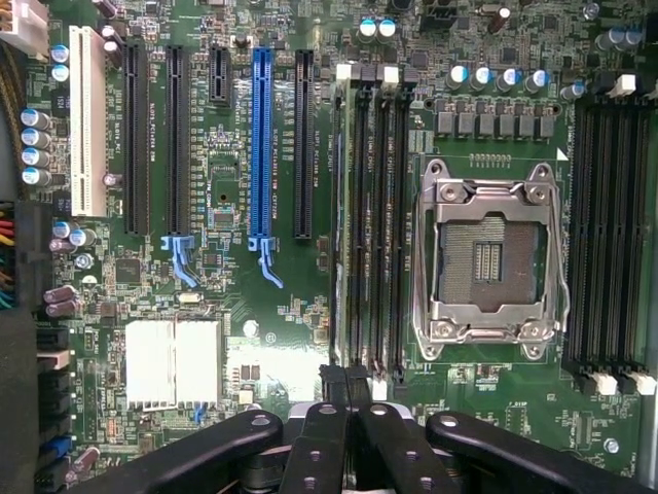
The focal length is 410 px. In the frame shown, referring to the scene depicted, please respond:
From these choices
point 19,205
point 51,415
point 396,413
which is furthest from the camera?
point 51,415

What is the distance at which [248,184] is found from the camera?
8.02 inches

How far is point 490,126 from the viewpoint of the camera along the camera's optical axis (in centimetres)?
20.2

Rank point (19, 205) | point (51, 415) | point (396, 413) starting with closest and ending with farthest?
point (396, 413), point (19, 205), point (51, 415)

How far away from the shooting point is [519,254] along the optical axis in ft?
0.686

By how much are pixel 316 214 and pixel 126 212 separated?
0.091 meters

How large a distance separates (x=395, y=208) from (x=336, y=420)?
12.6 cm

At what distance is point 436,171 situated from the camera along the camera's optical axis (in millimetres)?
207

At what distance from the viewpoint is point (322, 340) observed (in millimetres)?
210

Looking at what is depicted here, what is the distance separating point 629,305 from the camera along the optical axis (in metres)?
0.212

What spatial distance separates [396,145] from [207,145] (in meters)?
0.095

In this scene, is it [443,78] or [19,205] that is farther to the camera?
[443,78]

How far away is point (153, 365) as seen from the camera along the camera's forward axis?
0.641 ft

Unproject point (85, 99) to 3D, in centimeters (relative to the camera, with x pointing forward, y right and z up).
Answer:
(18.4, -11.2, 7.0)

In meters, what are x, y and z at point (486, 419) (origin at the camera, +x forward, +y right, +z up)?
(0.217, 0.086, -0.090)

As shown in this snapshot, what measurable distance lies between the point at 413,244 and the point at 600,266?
101 mm

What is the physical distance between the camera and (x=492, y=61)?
0.675 feet

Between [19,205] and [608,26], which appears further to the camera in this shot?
[608,26]

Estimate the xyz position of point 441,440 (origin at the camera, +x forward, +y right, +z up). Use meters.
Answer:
(0.096, 0.027, -0.045)

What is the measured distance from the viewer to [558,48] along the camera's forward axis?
0.679 ft

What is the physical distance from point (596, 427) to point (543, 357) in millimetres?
51

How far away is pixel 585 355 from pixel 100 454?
0.260 meters

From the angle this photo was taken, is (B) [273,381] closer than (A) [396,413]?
No
